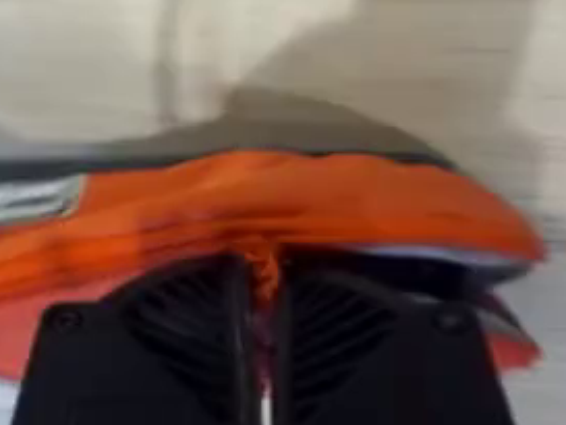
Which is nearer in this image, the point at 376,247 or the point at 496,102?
the point at 376,247

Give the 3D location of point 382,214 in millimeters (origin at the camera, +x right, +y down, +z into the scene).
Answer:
(26, 1, 203)

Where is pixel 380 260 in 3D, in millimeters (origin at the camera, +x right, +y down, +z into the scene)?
(26, 13, 203)

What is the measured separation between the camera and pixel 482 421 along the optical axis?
0.125 meters

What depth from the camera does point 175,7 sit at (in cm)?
28.3

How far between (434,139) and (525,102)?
0.036m

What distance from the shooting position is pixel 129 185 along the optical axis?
0.235m

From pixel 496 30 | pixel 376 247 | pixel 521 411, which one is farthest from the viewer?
pixel 521 411

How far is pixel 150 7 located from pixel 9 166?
0.084 metres

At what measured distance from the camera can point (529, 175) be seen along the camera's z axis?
0.961 ft

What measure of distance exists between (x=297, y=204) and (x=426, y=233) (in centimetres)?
3.5

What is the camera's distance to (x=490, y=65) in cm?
28.2

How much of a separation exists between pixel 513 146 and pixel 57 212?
6.64 inches

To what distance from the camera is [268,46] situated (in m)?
0.285

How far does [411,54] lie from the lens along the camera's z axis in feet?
0.927

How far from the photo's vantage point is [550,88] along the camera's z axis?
0.928 feet

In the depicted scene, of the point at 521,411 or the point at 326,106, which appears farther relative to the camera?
the point at 521,411
